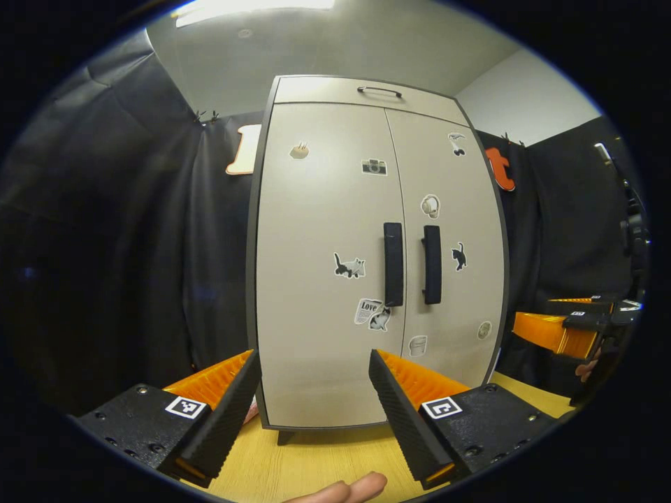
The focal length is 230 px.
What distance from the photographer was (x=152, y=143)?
0.438 metres

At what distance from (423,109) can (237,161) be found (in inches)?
26.70

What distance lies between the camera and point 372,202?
1.211 ft

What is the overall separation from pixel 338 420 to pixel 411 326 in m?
0.273

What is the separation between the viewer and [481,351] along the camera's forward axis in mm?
373

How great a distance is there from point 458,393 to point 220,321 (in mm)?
823

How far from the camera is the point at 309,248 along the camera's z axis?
1.139ft

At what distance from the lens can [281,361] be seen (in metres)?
0.326

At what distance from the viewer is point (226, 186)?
29.11 inches

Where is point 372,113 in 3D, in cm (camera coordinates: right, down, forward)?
(8.8, -33.8, 39.4)

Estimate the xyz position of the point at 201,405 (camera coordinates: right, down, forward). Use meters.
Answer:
(-0.053, 0.072, 0.057)

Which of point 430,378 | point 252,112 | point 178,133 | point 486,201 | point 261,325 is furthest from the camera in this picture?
point 252,112

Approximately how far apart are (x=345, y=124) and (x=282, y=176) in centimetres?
18.4

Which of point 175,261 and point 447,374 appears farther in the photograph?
point 175,261

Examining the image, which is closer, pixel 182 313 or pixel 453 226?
pixel 453 226

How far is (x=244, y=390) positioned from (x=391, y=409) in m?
0.082

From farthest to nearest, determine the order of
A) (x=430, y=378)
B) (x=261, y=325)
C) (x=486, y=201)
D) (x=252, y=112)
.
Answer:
(x=252, y=112) > (x=486, y=201) > (x=261, y=325) > (x=430, y=378)

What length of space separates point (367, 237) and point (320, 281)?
0.109m

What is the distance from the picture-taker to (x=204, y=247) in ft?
2.339

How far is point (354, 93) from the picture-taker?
15.66 inches

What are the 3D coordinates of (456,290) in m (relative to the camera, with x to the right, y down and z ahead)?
(0.231, 0.082, 0.377)

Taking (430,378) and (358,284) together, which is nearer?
(430,378)

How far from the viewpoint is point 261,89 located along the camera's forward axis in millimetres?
789
